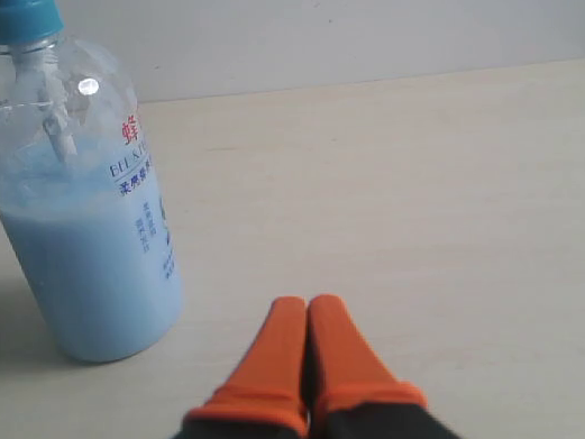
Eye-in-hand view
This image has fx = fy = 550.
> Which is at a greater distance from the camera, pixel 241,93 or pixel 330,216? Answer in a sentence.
Depth comparison of pixel 241,93 and pixel 330,216: the farther is pixel 241,93.
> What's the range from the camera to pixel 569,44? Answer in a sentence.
From the look of it, pixel 569,44 is 67 cm from the camera.
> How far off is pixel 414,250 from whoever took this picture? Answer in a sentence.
From the lens, pixel 414,250 is about 42 cm away.
